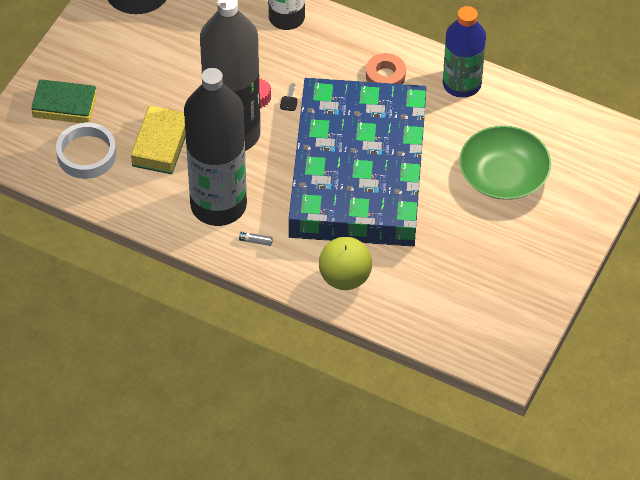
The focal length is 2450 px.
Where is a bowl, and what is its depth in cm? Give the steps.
Pixel: (505, 162)
Opposite edges: (460, 163), (550, 163)
Span in pixels = 550 - 460 = 90 px
True span ~ 14.0 cm
Distance from the camera = focal length * true span / span in pixels = 2450 * 14.0 / 90 = 381.1 cm
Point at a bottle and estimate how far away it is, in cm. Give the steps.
Pixel: (464, 54)
Opposite edges: (445, 50), (484, 53)
Span in pixels = sqrt((484 - 445)**2 + (53 - 50)**2) = 39 px
True span ~ 6.1 cm
Distance from the camera = focal length * true span / span in pixels = 2450 * 6.1 / 39 = 383.2 cm
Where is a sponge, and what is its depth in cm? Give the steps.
Pixel: (159, 140)
Opposite edges: (139, 132), (181, 147)
Span in pixels = sqrt((181 - 139)**2 + (147 - 132)**2) = 45 px
True span ~ 7.1 cm
Distance from the camera = focal length * true span / span in pixels = 2450 * 7.1 / 45 = 386.6 cm
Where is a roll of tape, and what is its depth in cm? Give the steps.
Pixel: (386, 63)
Opposite edges: (366, 68), (405, 68)
Span in pixels = 405 - 366 = 39 px
True span ~ 6.3 cm
Distance from the camera = focal length * true span / span in pixels = 2450 * 6.3 / 39 = 395.8 cm
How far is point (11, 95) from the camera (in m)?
3.914
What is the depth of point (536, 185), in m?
3.792
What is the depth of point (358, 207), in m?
3.726
